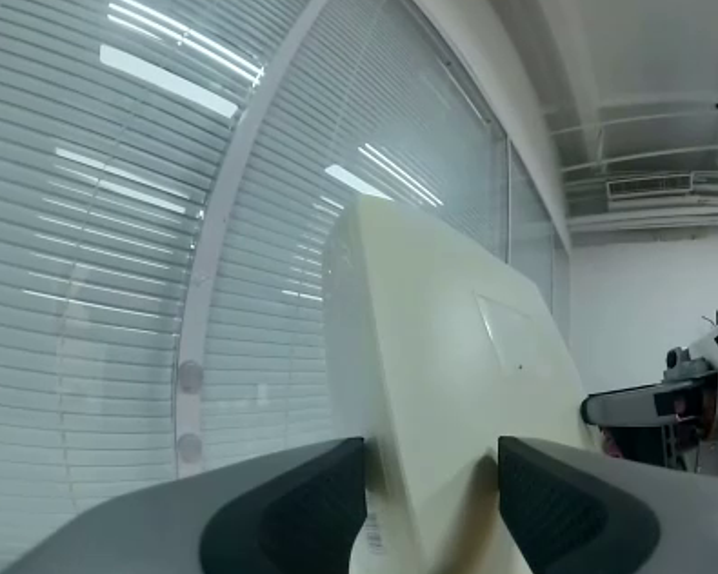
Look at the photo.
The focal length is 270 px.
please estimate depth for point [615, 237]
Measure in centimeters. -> approximately 236.3 centimeters
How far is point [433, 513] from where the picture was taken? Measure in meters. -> approximately 0.075 meters
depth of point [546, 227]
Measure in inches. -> approximately 68.8 inches
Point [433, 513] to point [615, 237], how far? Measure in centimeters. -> approximately 384.0 centimeters
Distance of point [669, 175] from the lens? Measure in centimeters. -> approximately 157.4 centimeters
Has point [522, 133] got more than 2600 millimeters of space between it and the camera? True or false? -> false
